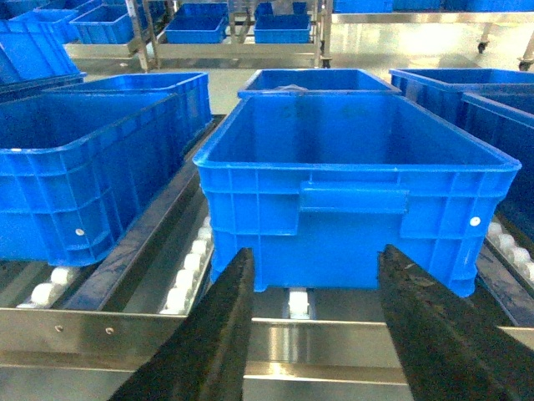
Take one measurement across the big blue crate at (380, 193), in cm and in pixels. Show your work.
True span ≈ 30.1 cm
Edge pixels: (202, 189), (503, 197)
Apparent span = √((503 − 202)² + (197 − 189)²) = 301 px
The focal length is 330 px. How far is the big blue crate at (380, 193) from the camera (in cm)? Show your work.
Depth = focal length × true span / apparent span = 330 × 30.1 / 301 = 33.0 cm
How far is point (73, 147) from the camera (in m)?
0.39
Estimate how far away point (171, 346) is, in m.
0.07
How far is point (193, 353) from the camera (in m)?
0.06
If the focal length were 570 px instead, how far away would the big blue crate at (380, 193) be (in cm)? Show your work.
Depth = focal length × true span / apparent span = 570 × 30.1 / 301 = 57.0 cm
